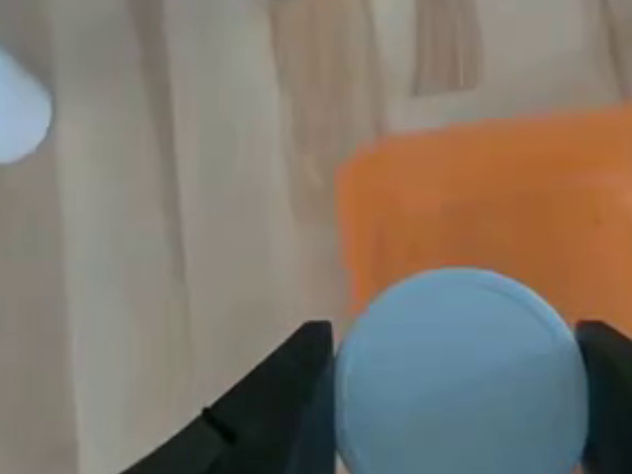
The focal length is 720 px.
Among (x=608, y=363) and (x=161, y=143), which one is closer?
(x=608, y=363)

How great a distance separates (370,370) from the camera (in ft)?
0.315

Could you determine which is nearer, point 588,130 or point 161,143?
point 588,130

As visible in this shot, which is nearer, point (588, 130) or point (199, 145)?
point (588, 130)

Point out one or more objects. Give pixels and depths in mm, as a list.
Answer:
- orange basket (550,243): 283 mm

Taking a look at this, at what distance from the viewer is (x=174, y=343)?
288 millimetres

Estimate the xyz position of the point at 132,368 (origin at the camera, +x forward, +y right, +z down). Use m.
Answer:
(0.288, -0.070, 0.051)

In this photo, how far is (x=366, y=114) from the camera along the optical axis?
300 mm

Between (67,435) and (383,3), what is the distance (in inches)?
8.47

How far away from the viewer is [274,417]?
0.074 metres

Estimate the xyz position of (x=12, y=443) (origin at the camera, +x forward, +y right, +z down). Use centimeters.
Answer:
(28.6, -11.4, 7.8)

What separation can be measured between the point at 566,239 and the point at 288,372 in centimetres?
22.3

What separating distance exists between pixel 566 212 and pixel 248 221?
12.8 cm

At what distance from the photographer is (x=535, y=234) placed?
11.17 inches

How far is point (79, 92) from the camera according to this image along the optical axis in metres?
0.312

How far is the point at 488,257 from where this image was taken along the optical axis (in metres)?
0.284

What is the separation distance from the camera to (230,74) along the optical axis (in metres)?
0.308

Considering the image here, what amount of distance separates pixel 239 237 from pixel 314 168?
0.041 meters
